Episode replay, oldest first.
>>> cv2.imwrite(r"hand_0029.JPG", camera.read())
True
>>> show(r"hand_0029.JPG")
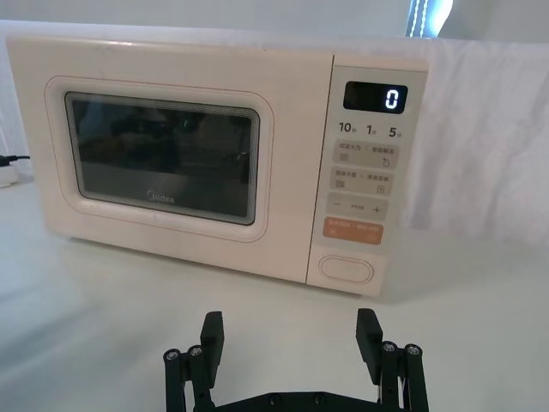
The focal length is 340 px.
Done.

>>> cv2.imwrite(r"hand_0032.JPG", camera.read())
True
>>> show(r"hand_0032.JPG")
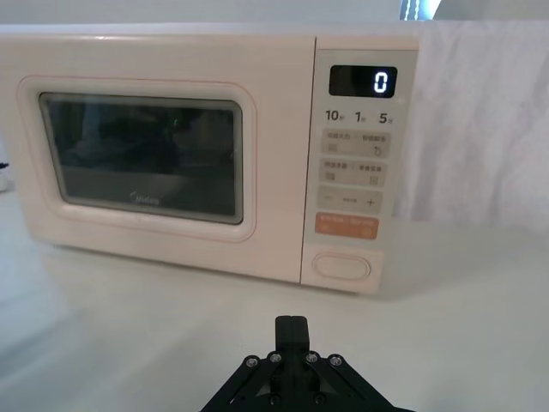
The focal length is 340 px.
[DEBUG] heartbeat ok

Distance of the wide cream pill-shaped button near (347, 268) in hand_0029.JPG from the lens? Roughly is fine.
around 36cm
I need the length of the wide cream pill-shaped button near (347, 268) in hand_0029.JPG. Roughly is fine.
around 6cm
